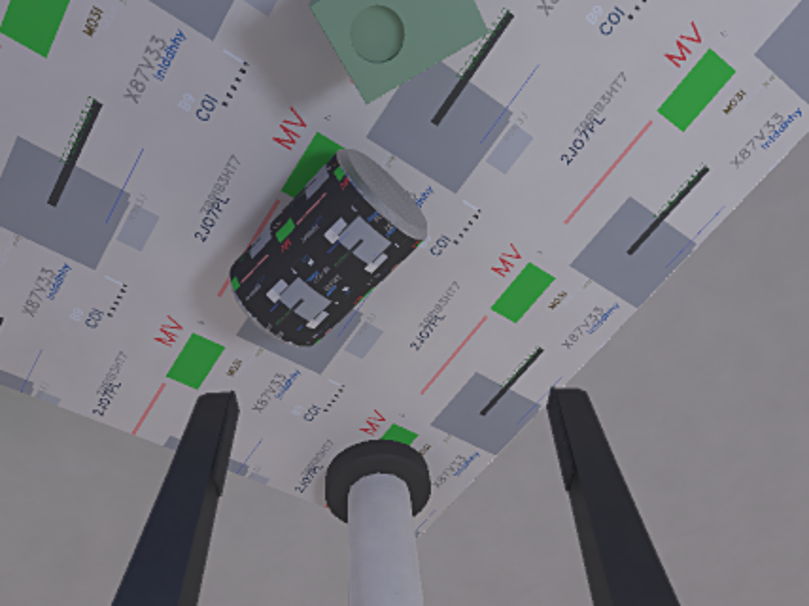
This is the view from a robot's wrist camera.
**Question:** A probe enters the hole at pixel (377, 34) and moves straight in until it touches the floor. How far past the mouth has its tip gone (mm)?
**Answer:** about 5 mm

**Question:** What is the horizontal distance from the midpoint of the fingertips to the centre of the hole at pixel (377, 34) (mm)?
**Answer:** about 39 mm

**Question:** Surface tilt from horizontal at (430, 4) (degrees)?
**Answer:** about 0 deg

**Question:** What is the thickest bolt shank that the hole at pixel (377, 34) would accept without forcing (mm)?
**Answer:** about 26 mm

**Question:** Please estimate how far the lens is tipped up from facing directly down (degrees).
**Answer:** about 32 deg

